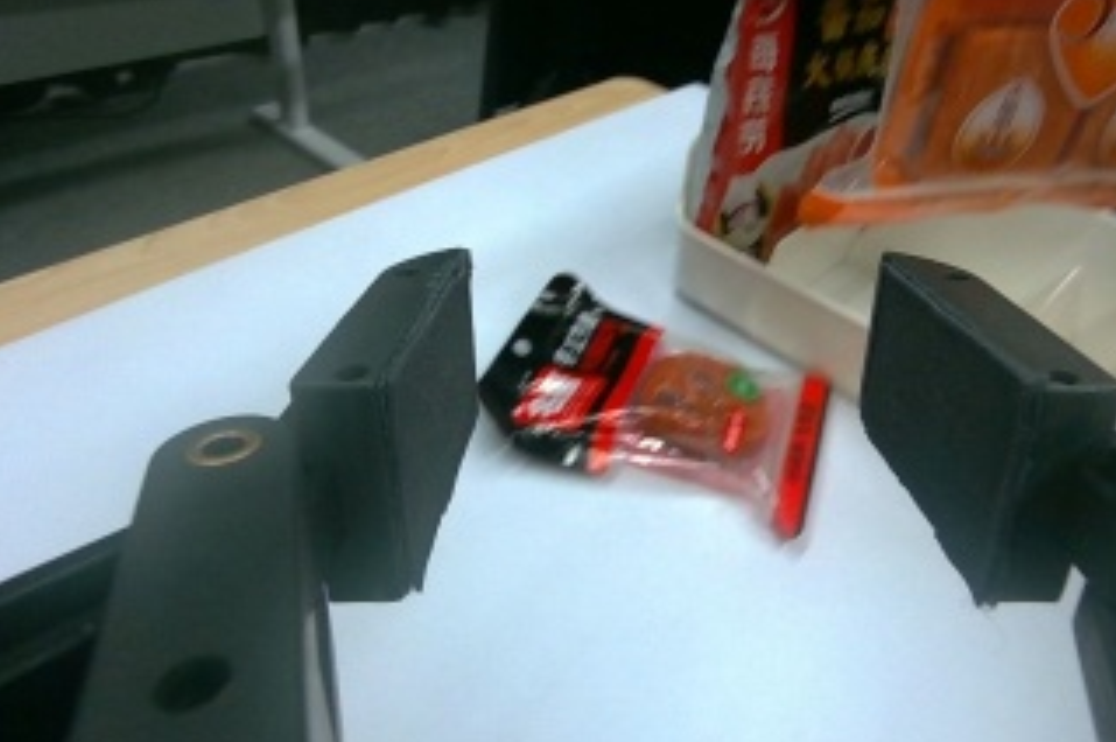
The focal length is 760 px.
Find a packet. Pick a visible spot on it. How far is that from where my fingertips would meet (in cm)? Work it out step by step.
Where the fingertips would meet: at (659, 311), depth ≈ 10.8 cm
Packet: at (606, 397), depth ≈ 34.5 cm
Forward = object depth − fingertip depth = 34.5 − 10.8 = 23.7 cm
Right of the fingertips ≈ -1.3 cm
Down from the fingertips ≈ 2.9 cm
Total distance = √(forward² + right² + down²) = √(23.7² + (-1.3)² + 2.9²) = 23.9 cm
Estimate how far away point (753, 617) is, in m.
0.288
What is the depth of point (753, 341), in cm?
41.7
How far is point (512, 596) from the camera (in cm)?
28.0
